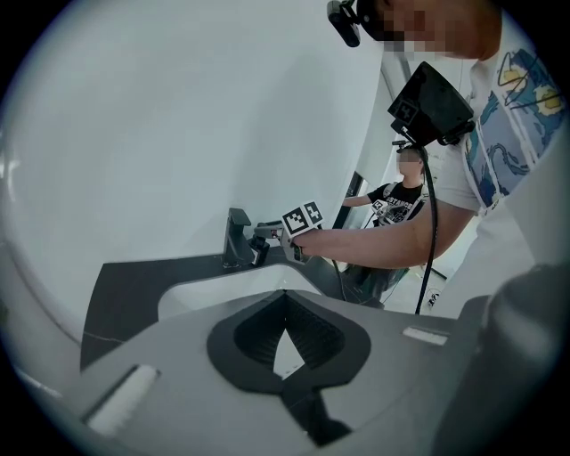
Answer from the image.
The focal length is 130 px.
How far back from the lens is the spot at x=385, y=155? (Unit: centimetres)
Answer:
The spot at x=385, y=155 is at a depth of 153.4 cm.
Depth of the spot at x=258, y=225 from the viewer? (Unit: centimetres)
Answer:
The spot at x=258, y=225 lies at roughly 43.0 cm from the camera.
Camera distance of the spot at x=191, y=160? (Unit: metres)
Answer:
From the viewpoint of this photo, the spot at x=191, y=160 is 0.272 m away.
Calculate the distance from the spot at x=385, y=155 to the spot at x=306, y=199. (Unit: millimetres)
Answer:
The Euclidean distance from the spot at x=385, y=155 to the spot at x=306, y=199 measures 1847 mm.
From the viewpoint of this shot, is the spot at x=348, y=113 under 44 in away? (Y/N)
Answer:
Y
